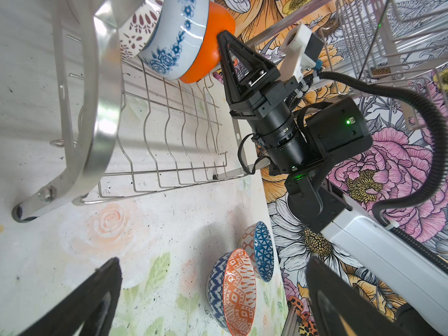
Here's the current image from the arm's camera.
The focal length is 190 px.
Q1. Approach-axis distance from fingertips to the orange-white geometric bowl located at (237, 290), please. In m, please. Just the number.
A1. 0.153

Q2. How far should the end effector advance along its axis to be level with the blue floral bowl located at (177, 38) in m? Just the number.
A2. 0.166

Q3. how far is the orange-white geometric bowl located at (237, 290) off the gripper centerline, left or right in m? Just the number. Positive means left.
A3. -0.046

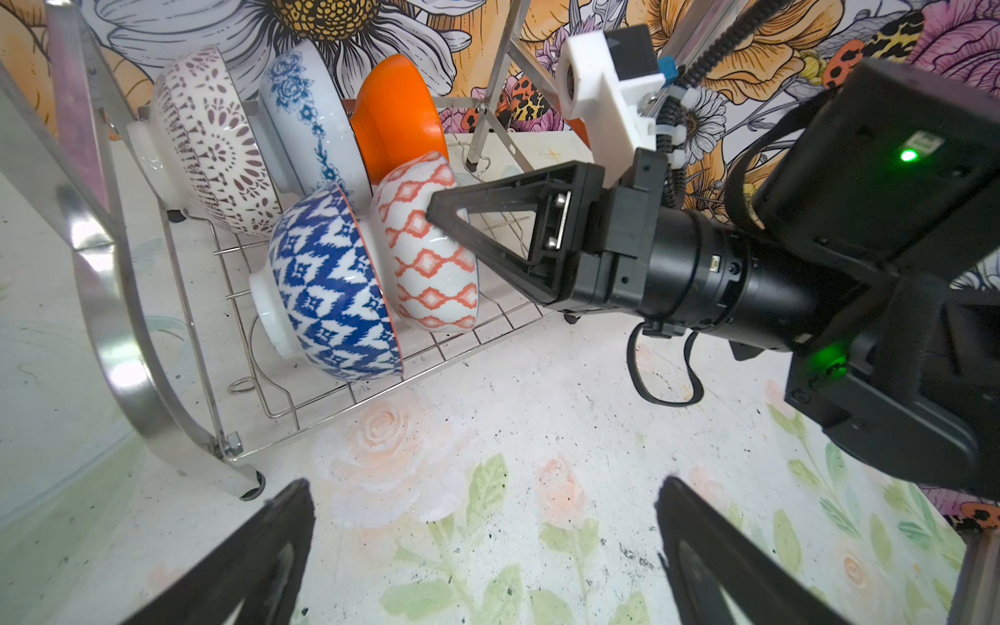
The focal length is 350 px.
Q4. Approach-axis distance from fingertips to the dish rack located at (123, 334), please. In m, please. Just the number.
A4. 0.044

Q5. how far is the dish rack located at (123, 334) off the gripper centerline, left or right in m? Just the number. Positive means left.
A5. 0.124

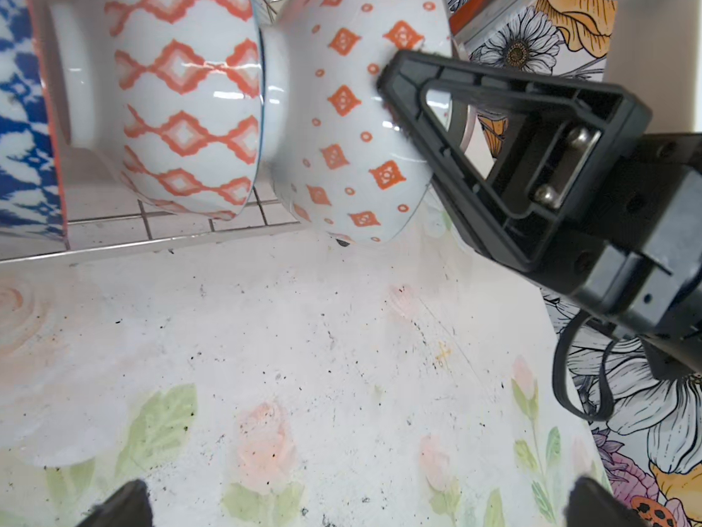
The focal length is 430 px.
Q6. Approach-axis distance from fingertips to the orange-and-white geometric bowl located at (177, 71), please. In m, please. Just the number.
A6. 0.093

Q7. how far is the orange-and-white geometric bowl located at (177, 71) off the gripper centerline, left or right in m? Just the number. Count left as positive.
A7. 0.059

